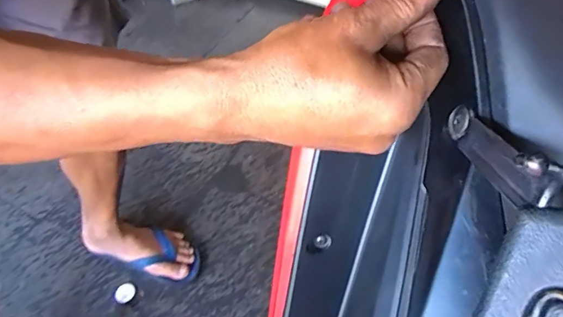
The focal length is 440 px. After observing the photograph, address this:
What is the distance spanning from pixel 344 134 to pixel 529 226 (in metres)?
0.095

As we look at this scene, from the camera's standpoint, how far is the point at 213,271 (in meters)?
0.933

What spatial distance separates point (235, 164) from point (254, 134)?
2.890 feet

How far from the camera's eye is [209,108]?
222mm

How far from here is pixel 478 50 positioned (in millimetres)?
232

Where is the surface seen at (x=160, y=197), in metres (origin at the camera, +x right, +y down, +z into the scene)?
(-0.289, 0.093, 1.032)

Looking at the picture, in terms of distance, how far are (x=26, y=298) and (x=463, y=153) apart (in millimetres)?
930

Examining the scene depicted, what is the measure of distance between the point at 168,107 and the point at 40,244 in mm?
890

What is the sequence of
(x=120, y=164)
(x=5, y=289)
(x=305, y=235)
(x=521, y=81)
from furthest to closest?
(x=5, y=289), (x=120, y=164), (x=305, y=235), (x=521, y=81)

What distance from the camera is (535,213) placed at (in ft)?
0.562

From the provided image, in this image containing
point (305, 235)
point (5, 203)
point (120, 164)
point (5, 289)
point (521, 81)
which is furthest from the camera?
point (5, 203)

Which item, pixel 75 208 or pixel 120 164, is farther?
pixel 75 208

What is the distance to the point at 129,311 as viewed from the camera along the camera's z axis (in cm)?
87.7

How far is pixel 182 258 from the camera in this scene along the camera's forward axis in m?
0.901

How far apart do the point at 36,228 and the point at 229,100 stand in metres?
0.943

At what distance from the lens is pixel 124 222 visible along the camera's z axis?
35.15 inches

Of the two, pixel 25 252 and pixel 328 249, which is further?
pixel 25 252

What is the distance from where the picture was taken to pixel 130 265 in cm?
92.3

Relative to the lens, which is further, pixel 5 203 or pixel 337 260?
pixel 5 203

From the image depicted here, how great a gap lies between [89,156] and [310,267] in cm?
56.3

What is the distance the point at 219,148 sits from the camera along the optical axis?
1.135 metres

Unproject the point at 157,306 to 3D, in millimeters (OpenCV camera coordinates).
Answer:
(-253, 300, 881)

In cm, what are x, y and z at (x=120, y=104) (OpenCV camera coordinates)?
(-8.4, -2.8, 22.5)
